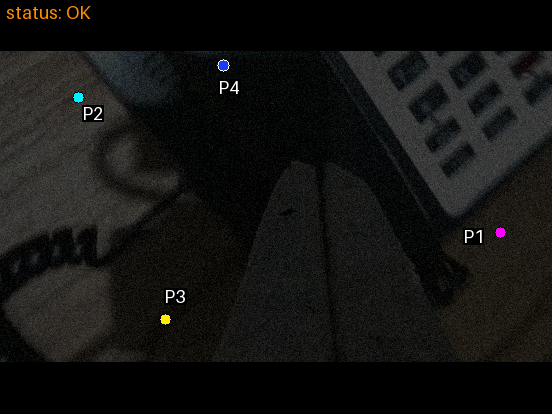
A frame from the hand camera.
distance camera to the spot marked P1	27.8 centimeters
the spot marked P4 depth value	19.5 centimeters
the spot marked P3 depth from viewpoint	25.7 centimeters
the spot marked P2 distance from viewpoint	23.6 centimeters
